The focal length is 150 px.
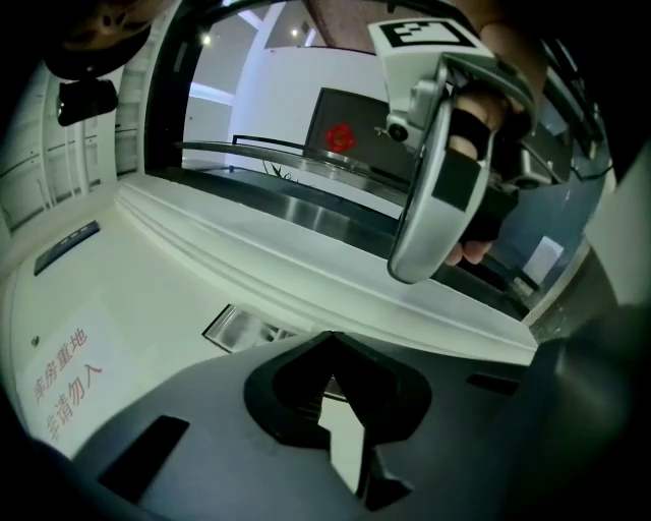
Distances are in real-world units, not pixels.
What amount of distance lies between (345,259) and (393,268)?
0.995 ft

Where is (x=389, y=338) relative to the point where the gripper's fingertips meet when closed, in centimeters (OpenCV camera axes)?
(9.7, 8.3, 12.5)

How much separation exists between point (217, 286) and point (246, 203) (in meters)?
0.348

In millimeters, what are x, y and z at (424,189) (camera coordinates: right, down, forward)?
(44, -31, 60)

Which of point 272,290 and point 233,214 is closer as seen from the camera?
point 272,290

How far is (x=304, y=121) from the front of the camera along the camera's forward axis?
2412mm

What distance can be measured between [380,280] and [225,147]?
0.675 metres

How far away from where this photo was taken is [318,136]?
2.513 meters

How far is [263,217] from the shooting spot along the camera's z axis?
455 millimetres

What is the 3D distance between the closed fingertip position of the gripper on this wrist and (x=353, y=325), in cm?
14.4

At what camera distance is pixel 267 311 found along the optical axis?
237 millimetres

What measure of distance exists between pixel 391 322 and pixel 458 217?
0.244 meters

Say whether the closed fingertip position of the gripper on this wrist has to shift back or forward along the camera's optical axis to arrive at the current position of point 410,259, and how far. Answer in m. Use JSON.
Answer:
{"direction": "back", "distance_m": 0.029}

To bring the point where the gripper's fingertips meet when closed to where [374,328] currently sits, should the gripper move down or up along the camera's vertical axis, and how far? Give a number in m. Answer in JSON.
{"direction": "down", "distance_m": 0.066}

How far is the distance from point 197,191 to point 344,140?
290.7 cm

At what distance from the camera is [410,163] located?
2.407 m

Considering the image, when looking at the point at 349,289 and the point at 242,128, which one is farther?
the point at 242,128

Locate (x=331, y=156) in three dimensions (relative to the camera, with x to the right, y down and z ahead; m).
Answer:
(0.026, -0.738, 0.988)

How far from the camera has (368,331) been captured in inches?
9.27

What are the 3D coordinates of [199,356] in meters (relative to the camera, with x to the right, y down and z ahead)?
(-0.170, 0.132, 0.149)

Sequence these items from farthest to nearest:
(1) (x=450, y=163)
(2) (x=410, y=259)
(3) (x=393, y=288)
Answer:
(3) (x=393, y=288) > (2) (x=410, y=259) > (1) (x=450, y=163)

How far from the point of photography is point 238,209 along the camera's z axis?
0.450 m

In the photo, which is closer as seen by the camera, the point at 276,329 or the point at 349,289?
the point at 276,329

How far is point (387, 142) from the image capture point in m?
2.341

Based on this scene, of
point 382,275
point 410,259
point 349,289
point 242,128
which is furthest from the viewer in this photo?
point 242,128

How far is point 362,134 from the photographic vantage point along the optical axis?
7.749 ft

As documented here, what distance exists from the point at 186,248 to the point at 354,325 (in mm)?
359
